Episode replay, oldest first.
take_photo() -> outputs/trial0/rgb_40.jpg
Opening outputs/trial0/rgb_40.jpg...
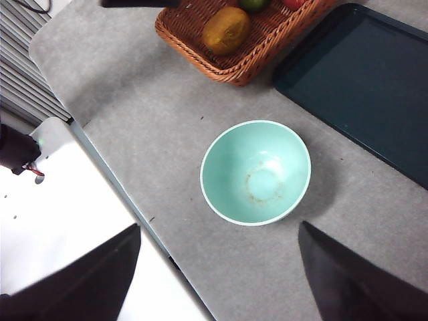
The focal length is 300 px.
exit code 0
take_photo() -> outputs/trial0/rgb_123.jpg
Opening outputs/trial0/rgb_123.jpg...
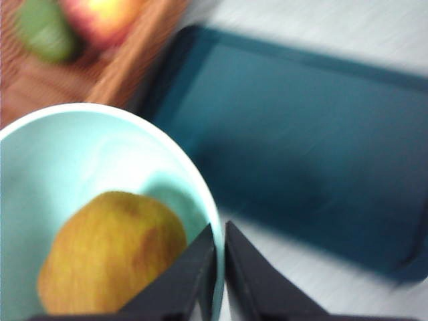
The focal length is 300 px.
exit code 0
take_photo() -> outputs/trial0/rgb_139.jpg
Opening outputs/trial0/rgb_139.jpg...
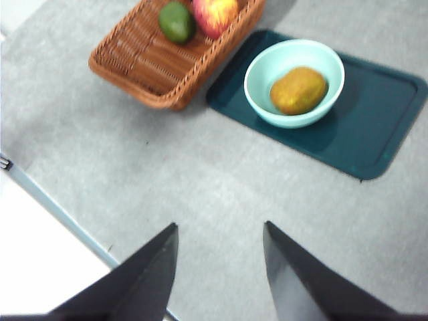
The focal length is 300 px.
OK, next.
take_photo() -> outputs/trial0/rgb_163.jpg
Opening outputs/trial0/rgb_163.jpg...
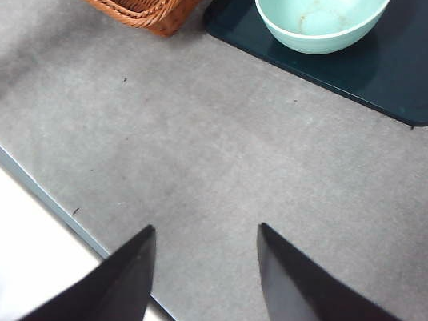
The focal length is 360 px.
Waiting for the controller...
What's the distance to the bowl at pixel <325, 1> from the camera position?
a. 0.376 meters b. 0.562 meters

a

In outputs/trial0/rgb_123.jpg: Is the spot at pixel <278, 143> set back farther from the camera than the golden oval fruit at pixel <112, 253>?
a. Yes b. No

a

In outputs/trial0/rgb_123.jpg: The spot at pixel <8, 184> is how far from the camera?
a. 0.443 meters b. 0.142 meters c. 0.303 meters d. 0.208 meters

b

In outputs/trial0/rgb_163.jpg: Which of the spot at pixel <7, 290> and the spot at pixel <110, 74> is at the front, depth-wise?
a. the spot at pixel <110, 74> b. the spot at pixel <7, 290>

b

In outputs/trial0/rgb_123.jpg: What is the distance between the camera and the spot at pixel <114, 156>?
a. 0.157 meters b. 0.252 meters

a

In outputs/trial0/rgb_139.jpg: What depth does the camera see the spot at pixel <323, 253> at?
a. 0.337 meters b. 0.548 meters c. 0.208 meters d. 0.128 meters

a

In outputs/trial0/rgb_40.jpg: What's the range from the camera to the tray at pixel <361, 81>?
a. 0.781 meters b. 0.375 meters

b

